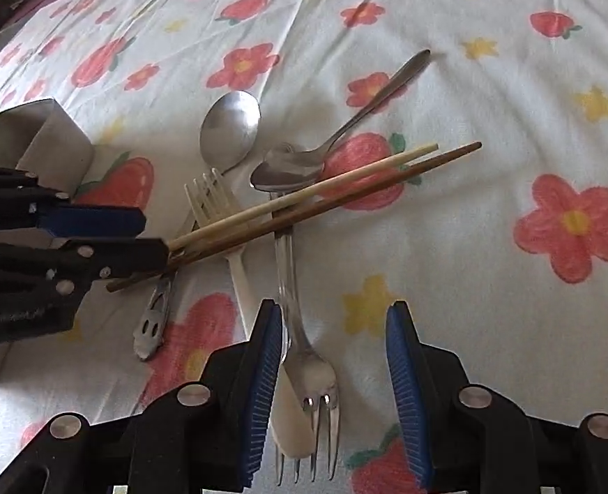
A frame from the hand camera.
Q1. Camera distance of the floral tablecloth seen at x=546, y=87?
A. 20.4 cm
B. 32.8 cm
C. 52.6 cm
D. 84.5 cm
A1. A

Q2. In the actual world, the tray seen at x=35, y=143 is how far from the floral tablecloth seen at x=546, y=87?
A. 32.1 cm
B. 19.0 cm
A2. A

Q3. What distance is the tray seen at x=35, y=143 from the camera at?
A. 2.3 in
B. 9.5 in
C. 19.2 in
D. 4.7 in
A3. B

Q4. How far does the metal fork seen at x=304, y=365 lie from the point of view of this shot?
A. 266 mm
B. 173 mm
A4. B

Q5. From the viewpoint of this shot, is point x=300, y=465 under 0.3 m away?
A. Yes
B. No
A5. A

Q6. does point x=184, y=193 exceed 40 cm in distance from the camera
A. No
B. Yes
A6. A

